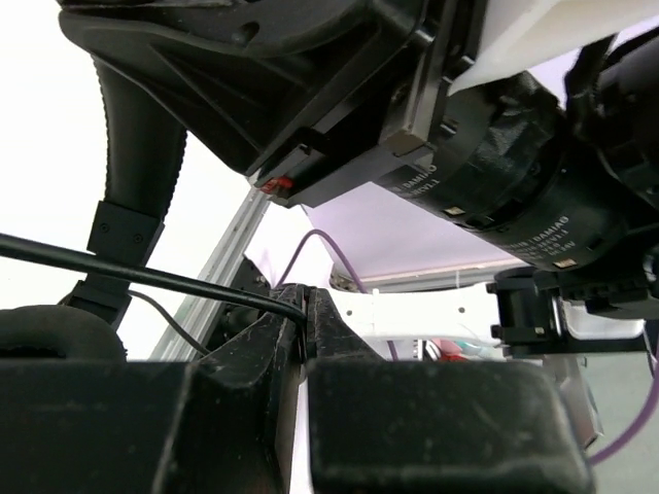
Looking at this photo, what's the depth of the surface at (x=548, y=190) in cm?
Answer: 13.7
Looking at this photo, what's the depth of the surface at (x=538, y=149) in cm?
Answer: 13.0
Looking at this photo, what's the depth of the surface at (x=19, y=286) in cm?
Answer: 33.4
